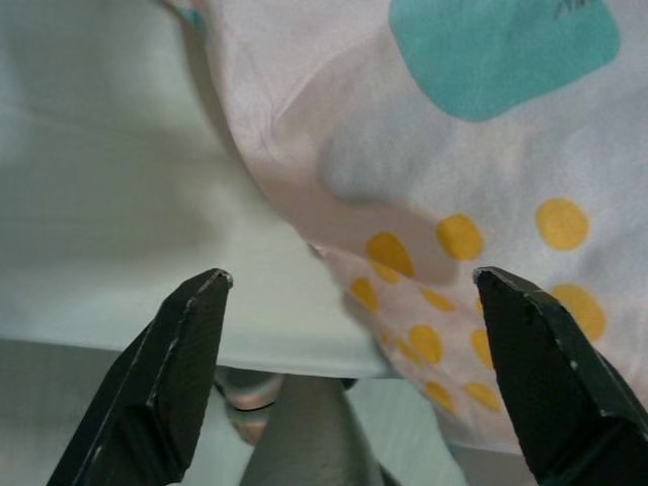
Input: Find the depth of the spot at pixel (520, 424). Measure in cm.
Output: Approx. 8.8 cm.
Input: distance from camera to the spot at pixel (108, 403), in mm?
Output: Approx. 67 mm.
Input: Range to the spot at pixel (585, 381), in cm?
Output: Approx. 7.0 cm.
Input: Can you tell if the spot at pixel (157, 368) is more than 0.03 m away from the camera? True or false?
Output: True.
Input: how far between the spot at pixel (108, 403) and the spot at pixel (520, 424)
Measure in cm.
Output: Approx. 8.1 cm.
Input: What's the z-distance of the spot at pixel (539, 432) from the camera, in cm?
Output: Approx. 8.2 cm.
